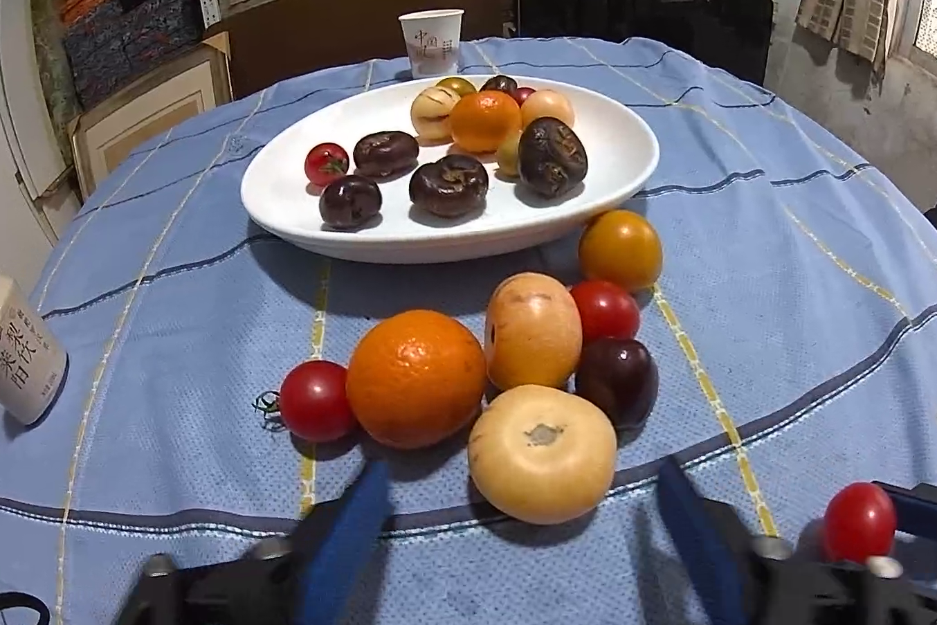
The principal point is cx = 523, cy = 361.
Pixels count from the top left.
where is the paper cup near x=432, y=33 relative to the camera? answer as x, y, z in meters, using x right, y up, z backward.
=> [-0.095, 0.344, -0.355]
